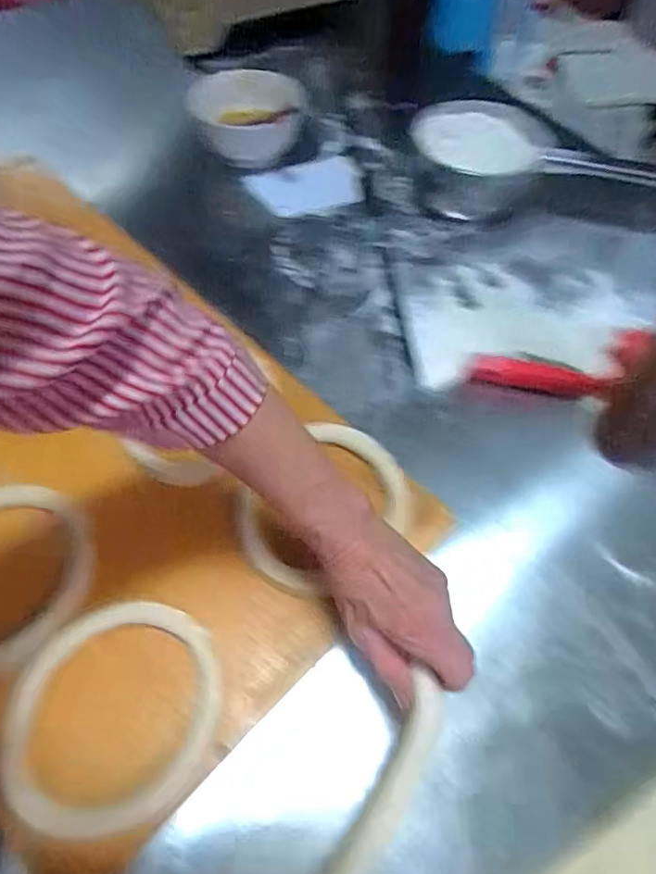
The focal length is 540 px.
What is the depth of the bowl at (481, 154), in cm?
73.5
